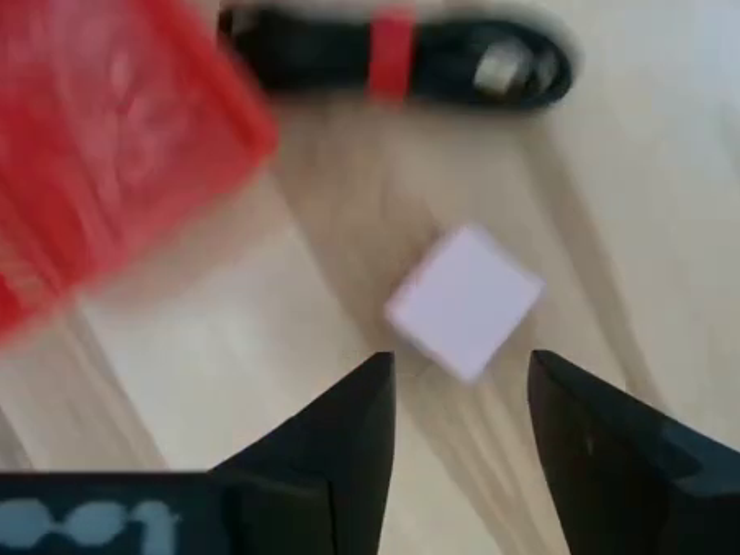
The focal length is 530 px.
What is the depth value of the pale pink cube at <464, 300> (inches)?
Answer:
approx. 7.6 in
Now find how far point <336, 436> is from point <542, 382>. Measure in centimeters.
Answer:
approx. 4.2 cm
